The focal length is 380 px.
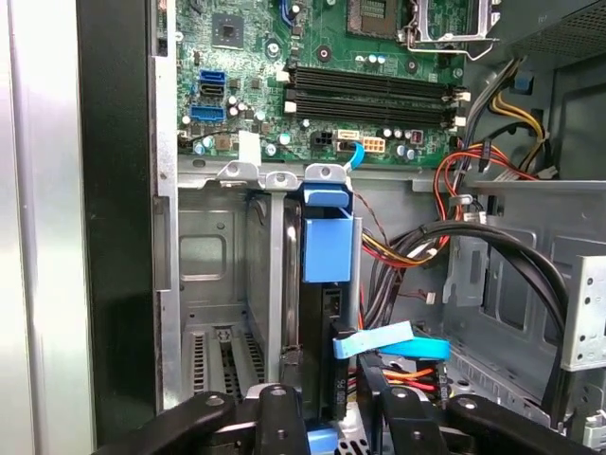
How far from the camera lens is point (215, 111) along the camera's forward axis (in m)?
0.266

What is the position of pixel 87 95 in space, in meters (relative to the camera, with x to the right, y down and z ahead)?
(-0.064, -0.040, 0.110)

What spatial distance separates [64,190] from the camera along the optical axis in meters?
0.264

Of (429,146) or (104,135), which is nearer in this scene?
(104,135)

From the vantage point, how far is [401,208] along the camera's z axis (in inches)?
13.03

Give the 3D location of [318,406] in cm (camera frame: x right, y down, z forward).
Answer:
(0.7, 7.8, 16.6)

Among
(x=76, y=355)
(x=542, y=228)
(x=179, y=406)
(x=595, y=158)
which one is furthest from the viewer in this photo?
(x=595, y=158)

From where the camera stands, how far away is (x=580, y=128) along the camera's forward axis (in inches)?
13.00

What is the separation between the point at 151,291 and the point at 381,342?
0.096 m

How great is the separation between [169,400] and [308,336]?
0.060 meters

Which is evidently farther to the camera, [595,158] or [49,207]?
[595,158]

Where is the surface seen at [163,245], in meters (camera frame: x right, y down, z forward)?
(-0.047, 0.005, 0.127)

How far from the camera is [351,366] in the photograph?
6.36 inches

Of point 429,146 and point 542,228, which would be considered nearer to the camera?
point 542,228

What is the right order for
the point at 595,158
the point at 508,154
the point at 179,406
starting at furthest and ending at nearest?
the point at 508,154 > the point at 595,158 > the point at 179,406

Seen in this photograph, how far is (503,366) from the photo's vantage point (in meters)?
0.281

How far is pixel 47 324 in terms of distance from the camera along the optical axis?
271mm

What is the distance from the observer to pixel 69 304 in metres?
0.273

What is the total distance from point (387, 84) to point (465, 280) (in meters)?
0.165

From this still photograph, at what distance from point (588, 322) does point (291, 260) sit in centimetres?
16.0

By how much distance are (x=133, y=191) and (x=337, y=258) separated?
0.081 meters

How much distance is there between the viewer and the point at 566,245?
229mm

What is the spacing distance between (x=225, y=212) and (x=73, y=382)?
172 millimetres
